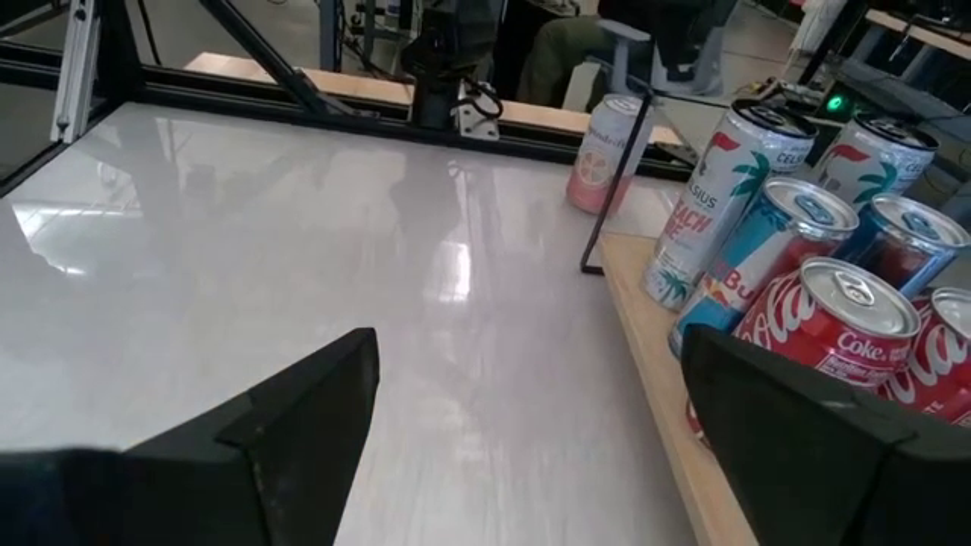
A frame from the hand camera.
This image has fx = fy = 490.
**Question:** Using the pink lemonade can near <615, 112> as the anchor, say whether the red Coca-Cola can near <830, 317> is right or left of it in the image.
(A) left (B) right
**Answer:** B

**Question:** Would a robot that picked up the red Coca-Cola can near <830, 317> and carried it to the pink lemonade can near <615, 112> need to move it farther from the camera or closer to the camera?
(A) farther (B) closer
**Answer:** A

**Question:** Compared to the pink lemonade can near <615, 112>, which way vertically is the red Coca-Cola can near <830, 317> in the image, down or up?
(A) up (B) down
**Answer:** B

